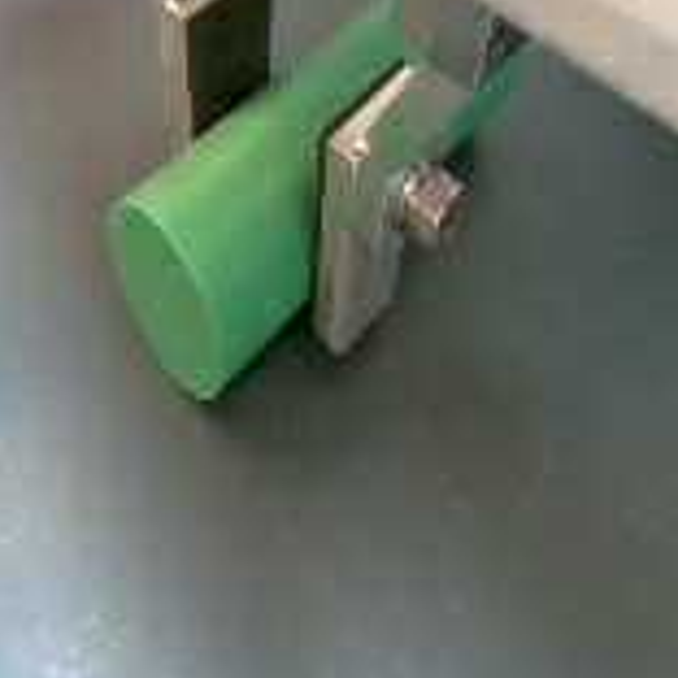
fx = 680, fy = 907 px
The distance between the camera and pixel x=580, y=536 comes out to 0.138 meters.
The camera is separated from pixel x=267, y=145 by 0.131 meters.
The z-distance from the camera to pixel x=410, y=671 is 0.119 meters.
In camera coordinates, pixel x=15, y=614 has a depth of 0.110 meters.
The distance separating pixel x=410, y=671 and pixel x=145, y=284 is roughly 0.074 meters.
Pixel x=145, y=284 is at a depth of 0.132 meters.
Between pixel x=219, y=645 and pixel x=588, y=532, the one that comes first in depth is pixel x=219, y=645.
